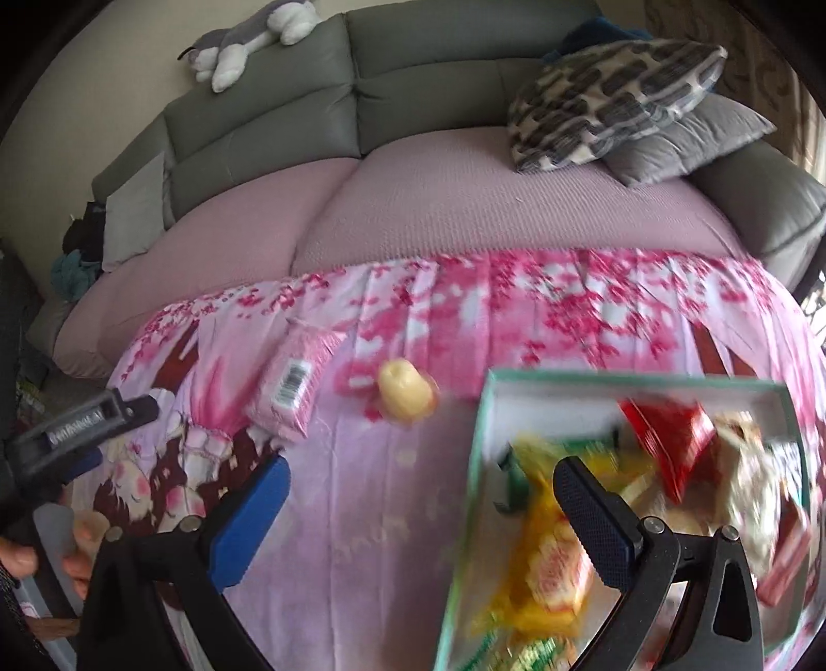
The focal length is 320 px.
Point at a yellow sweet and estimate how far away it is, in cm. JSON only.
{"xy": [406, 391], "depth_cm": 21.0}
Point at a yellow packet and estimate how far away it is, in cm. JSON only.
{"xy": [547, 563], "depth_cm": 10.4}
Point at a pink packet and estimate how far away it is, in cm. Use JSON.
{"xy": [295, 387], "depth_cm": 23.0}
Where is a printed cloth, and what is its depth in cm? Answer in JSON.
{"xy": [362, 516], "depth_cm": 19.1}
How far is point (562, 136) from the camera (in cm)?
33.4
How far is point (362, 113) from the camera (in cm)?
66.4
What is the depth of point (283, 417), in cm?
22.3
